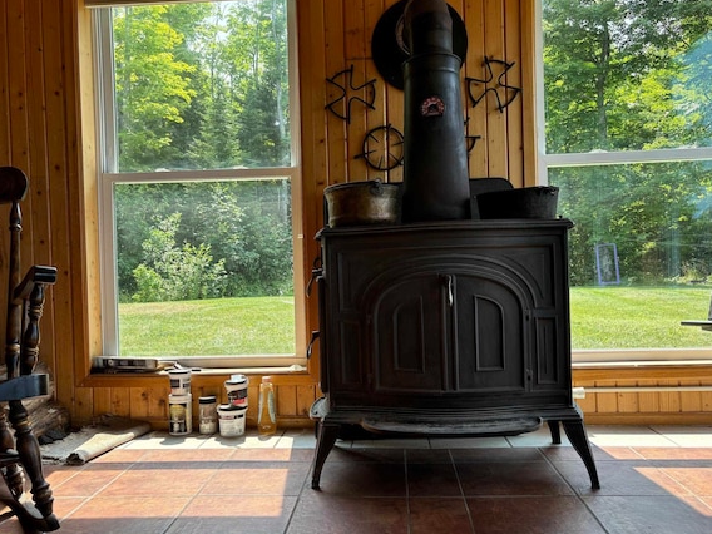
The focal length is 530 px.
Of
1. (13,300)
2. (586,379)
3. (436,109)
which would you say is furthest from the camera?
(586,379)

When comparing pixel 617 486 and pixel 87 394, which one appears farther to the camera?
pixel 87 394

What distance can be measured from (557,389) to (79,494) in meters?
1.72

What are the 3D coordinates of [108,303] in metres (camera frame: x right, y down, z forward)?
(-1.28, 0.19, 2.69)

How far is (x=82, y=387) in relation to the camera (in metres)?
2.55

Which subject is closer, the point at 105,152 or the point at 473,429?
the point at 473,429

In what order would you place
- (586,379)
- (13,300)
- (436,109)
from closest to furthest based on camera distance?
(13,300) → (436,109) → (586,379)

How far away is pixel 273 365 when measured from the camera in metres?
2.65

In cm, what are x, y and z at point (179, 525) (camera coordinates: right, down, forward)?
(-53, 79, 158)

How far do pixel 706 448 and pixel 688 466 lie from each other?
0.92 ft

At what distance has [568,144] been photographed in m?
2.63

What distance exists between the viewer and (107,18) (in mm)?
2706

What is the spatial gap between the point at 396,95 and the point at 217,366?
1.60 meters

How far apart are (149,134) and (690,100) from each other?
106 inches

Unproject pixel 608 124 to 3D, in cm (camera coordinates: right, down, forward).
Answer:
(123, -69, 262)

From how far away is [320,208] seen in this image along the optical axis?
252 cm

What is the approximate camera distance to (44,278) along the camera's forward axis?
4.86 feet

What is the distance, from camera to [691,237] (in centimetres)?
258

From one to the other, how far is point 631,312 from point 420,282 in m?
1.36

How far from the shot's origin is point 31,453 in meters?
1.52

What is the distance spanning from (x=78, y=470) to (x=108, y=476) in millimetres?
174

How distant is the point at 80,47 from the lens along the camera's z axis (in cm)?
258

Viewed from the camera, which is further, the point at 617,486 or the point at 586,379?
the point at 586,379
